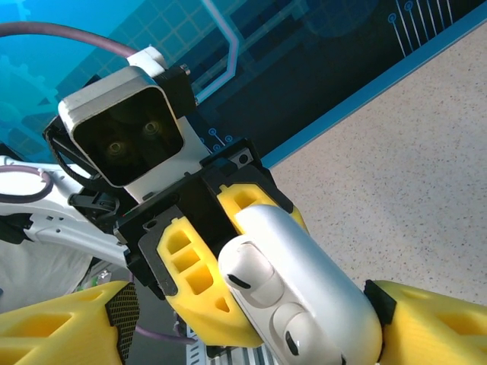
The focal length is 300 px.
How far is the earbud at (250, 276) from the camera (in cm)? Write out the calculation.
Real size ≈ 2.1 cm
Edge pixels: (231, 254), (274, 303)
Size in the image = √((274 − 231)² + (303 − 254)²) = 65 px
Distance = focal length × real size / size in the image = 300 × 2.1 / 65 = 9.7 cm
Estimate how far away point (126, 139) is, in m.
0.130
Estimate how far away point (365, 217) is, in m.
0.465
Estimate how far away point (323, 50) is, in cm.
63.4
